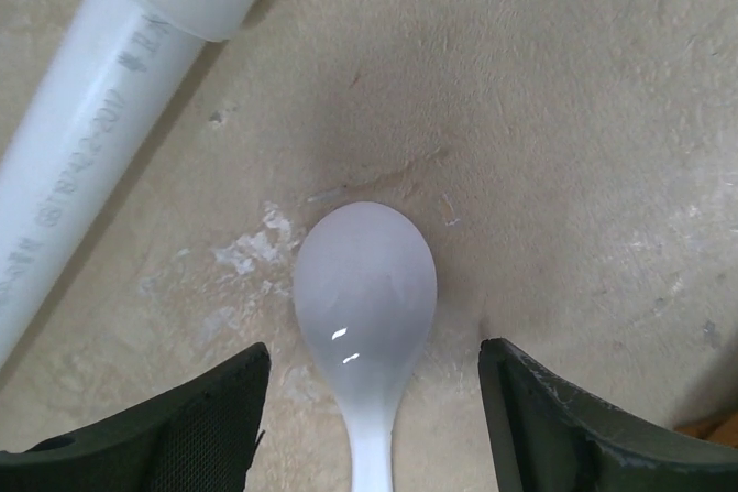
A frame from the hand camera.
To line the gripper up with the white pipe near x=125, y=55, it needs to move 5.6 cm left.
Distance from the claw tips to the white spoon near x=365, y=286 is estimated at 2.3 cm.
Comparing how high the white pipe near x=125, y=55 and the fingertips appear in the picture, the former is higher.
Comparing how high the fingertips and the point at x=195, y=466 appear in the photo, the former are higher.
